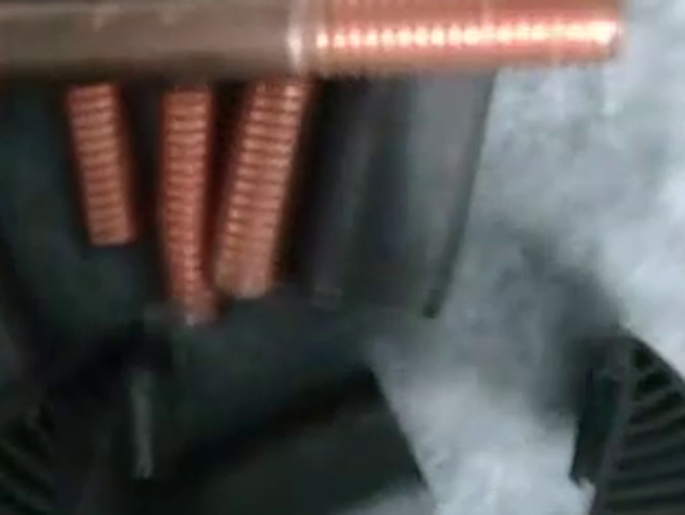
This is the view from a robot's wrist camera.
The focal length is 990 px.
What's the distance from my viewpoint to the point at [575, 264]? It's about 12.3 centimeters away.
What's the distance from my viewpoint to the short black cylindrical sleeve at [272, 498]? It's about 11.3 centimeters away.
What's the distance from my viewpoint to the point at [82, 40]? It's about 9.9 centimeters away.
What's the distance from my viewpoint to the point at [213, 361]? It's about 12.2 centimeters away.
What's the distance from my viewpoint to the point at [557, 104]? It's about 12.0 centimeters away.
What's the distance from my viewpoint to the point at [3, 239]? It's about 11.6 centimeters away.
